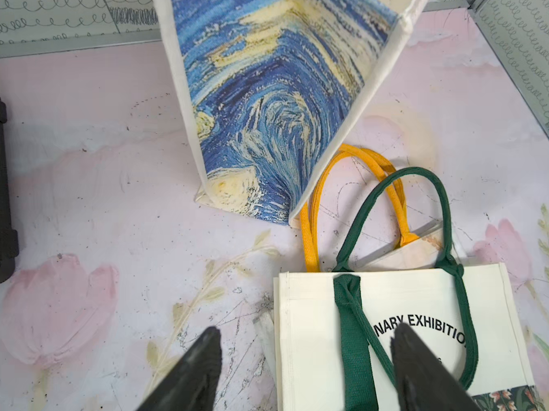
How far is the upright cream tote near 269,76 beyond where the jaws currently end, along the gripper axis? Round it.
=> Looking down the gripper's axis, the fingertips are behind the upright cream tote near 269,76 by 7 inches.
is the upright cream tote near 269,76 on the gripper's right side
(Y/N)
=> N
